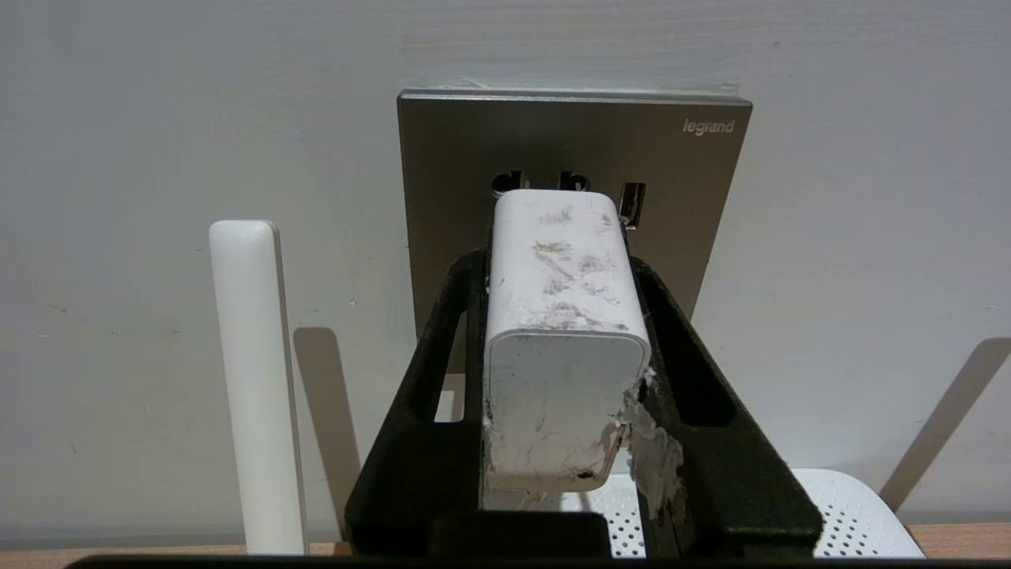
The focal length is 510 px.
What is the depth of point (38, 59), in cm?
11.9
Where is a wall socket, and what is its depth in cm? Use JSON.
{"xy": [637, 145], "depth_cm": 12.6}
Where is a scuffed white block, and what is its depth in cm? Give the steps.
Position in the image: (566, 341)
Opposite edges: (486, 337), (649, 346)
Span in pixels = √((649 - 486)² + (346 - 337)²) = 163 px
Real span ≈ 3.0 cm
Depth = focal length · real span / span in pixels = 510 · 3.0 / 163 = 9.4 cm
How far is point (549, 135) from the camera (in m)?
0.124
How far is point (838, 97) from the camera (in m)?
0.132
